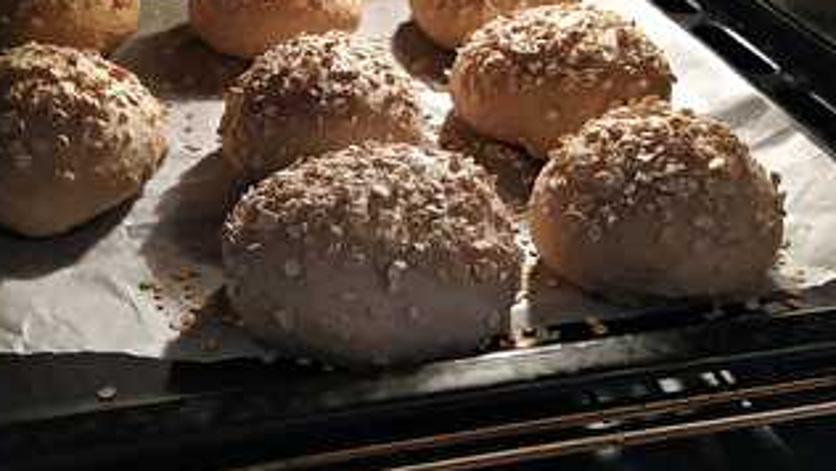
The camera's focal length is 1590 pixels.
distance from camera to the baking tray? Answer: 50.8cm
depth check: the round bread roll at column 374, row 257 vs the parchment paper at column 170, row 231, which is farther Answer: The parchment paper
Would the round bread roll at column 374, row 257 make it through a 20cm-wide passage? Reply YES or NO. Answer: YES
